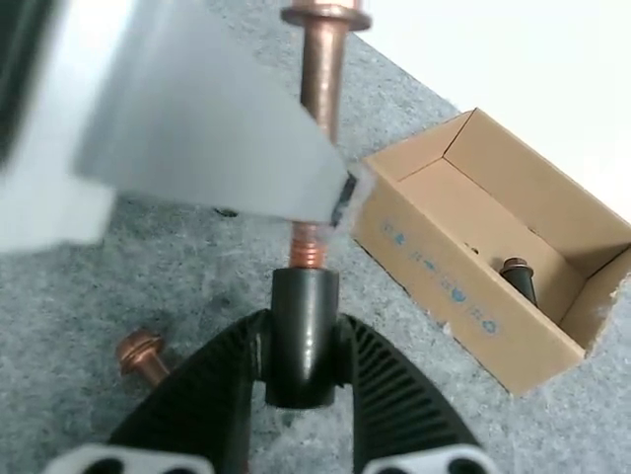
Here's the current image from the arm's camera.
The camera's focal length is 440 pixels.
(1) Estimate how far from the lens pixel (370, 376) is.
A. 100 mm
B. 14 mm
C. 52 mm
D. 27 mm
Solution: A.
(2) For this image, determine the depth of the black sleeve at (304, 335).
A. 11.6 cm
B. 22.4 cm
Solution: A.
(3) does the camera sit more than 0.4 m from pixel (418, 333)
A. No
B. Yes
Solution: A.
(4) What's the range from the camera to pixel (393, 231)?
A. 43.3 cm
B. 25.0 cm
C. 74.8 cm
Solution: B.
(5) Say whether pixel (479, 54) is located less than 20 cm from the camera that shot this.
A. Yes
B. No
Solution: B.
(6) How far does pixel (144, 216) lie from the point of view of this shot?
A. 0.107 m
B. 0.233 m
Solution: B.
